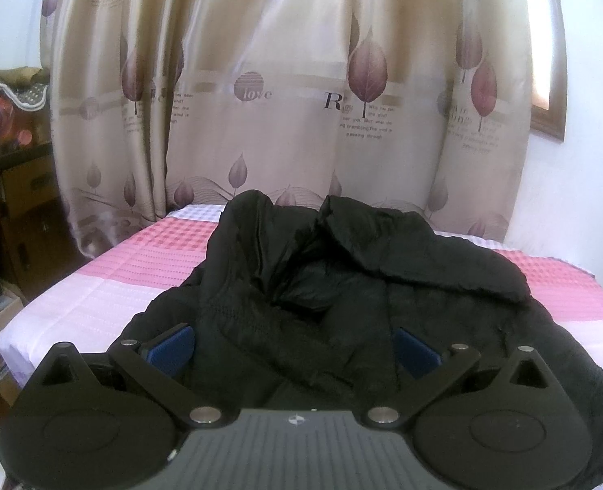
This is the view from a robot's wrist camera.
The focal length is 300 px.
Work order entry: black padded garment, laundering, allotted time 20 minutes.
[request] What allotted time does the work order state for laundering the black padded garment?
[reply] 20 minutes
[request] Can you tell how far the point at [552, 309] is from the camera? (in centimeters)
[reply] 42.9 cm.
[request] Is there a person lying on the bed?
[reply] No, there is no person on the bed.
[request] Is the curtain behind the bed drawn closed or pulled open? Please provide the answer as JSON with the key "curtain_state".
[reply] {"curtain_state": "closed"}
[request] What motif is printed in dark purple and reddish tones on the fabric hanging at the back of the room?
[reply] Leaves on stems
